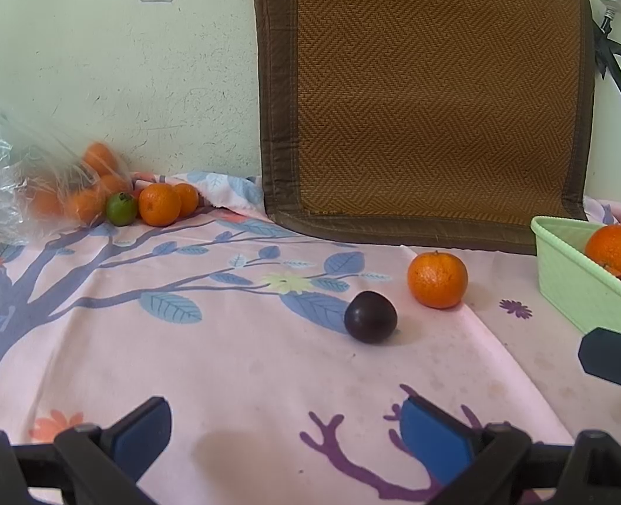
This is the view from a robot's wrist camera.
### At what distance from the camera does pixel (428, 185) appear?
Roughly 45.3 centimeters from the viewpoint.

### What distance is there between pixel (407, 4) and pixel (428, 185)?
Somewhere around 19.2 centimeters.

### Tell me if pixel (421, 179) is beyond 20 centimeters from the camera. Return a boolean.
true

